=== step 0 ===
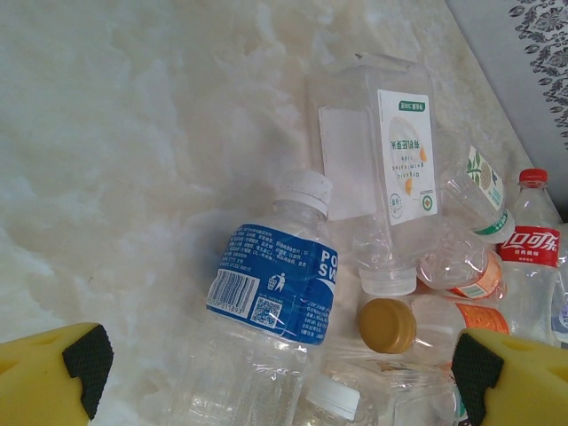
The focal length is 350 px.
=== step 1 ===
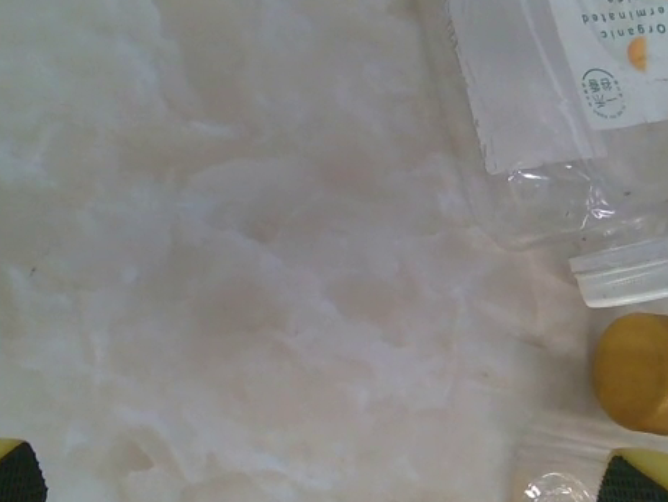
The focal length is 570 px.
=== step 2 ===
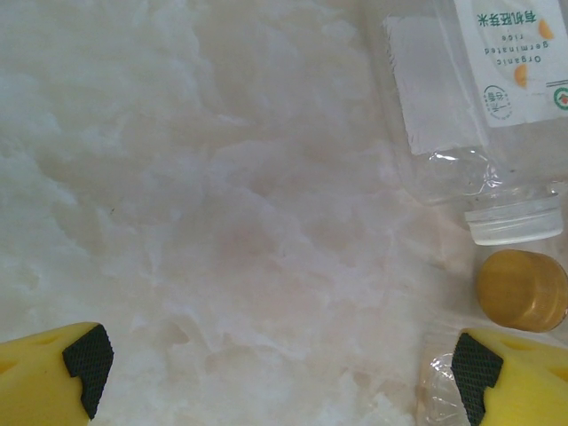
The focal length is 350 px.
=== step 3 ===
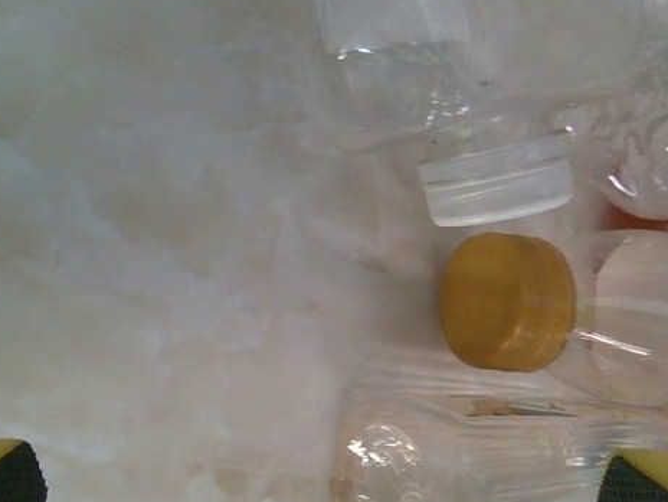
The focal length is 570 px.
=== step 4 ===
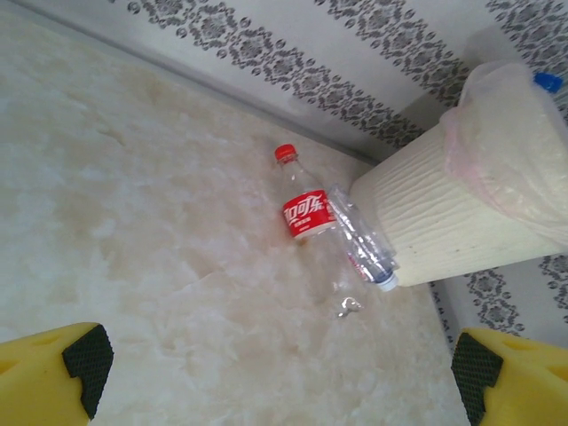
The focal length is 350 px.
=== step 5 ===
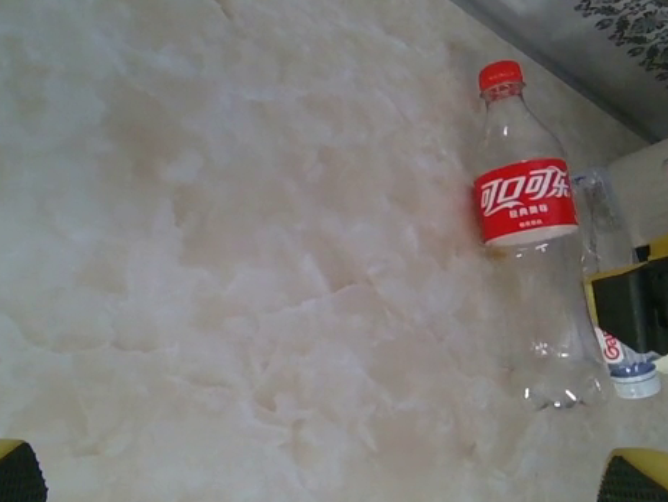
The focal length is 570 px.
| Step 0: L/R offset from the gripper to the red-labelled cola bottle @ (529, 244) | 302 millimeters right. |
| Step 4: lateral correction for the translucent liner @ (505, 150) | Right. |
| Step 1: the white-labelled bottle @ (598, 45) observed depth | 173 millimeters. |
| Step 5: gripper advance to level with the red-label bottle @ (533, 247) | 306 millimeters. |
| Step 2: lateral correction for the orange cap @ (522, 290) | 115 millimeters right. |
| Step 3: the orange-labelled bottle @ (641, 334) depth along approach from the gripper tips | 88 millimeters. |
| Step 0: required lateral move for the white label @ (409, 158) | Right. |
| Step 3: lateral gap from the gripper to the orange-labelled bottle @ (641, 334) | 106 millimeters right. |
